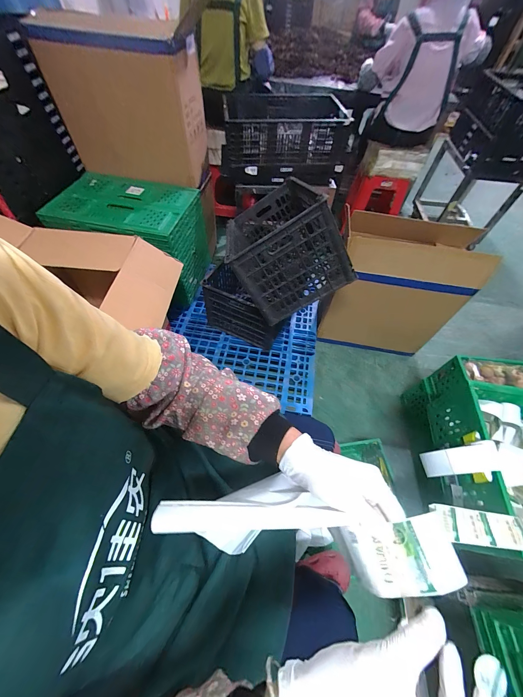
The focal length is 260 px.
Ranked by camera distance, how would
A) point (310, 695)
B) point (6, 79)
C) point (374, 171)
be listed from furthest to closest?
1. point (374, 171)
2. point (6, 79)
3. point (310, 695)

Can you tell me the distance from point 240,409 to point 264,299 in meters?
0.662

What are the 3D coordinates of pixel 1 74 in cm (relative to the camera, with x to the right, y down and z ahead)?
(-90.2, -94.9, 90.1)

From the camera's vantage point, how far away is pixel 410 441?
119.7cm

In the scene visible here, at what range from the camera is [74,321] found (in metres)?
0.227

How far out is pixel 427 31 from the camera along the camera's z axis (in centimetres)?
126.8

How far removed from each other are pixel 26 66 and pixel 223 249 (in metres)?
1.137

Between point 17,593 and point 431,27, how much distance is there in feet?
7.198

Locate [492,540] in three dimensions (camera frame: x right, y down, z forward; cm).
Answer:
(44.6, 37.0, 50.3)

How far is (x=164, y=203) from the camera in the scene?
1.198 m

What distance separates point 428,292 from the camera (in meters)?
1.113

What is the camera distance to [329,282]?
3.098 feet

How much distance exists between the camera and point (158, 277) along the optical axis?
3.064 feet

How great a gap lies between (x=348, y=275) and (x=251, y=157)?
846 mm

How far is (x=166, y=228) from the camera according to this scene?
44.11 inches

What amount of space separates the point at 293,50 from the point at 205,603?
8.649 ft

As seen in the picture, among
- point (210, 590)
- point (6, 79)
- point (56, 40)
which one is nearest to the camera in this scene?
point (210, 590)

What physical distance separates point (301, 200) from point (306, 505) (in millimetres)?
1207

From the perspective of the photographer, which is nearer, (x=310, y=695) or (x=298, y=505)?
(x=310, y=695)

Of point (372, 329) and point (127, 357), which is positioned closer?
point (127, 357)

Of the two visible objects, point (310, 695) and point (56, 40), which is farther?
point (56, 40)

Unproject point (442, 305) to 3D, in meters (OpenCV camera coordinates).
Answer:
(0.789, -0.186, 1.133)

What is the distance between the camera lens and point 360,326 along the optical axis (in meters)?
1.361
